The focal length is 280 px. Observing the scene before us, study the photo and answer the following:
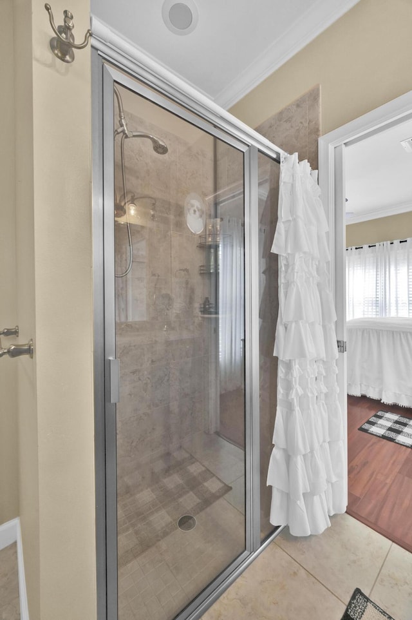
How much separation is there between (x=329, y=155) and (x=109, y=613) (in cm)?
212

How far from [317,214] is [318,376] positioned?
0.82 meters

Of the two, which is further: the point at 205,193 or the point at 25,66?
the point at 205,193

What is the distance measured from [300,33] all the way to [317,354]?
179 cm

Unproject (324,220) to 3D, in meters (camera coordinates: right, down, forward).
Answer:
(0.60, -0.45, 1.40)

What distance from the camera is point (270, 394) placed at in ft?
4.66

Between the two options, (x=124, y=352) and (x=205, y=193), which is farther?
(x=205, y=193)

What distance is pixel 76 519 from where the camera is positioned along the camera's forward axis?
0.76m

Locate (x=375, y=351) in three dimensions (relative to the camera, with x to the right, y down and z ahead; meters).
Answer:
(1.91, 0.47, 3.11)

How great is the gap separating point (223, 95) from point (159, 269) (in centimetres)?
180

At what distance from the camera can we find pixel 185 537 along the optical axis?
1.08 metres

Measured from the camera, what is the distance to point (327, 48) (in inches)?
58.8

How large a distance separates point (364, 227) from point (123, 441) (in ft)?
20.4

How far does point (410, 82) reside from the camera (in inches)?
48.3

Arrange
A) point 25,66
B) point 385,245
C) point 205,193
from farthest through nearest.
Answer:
point 385,245 → point 205,193 → point 25,66

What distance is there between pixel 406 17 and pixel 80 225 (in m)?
1.69

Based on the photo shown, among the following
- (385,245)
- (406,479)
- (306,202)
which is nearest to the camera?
(306,202)

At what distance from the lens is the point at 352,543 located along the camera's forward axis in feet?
4.53

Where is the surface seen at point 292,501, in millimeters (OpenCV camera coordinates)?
(402, 887, 1285)

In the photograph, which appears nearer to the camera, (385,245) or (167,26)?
(167,26)

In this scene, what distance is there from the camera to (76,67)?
29.4 inches

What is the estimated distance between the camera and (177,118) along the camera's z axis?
104 centimetres

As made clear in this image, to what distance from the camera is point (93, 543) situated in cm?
80
